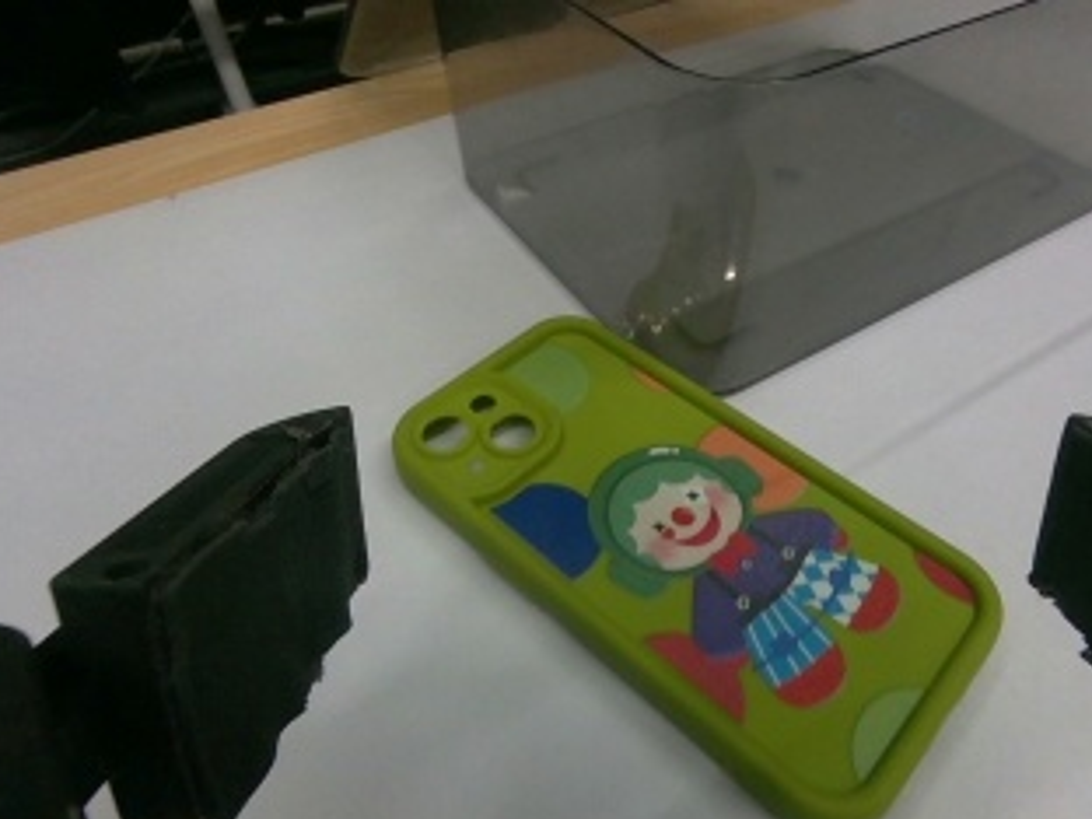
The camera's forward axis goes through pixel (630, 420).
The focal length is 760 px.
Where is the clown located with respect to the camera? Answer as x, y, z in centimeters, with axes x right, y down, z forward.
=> [3.4, 3.5, 18.1]
